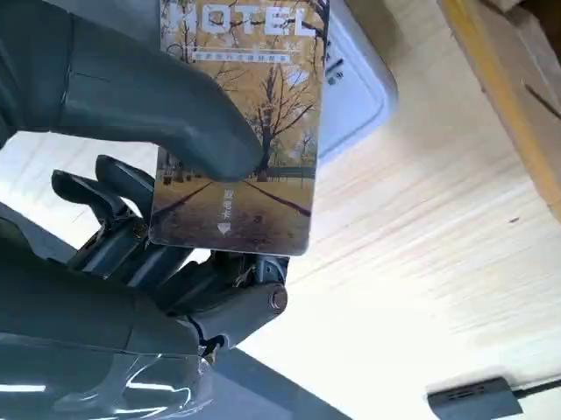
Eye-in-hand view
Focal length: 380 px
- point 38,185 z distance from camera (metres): 0.202
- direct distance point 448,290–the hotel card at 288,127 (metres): 0.207
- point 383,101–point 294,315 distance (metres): 0.181
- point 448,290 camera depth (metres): 0.269
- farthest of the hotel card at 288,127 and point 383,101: point 383,101
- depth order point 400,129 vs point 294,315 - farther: point 294,315
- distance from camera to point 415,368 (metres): 0.338
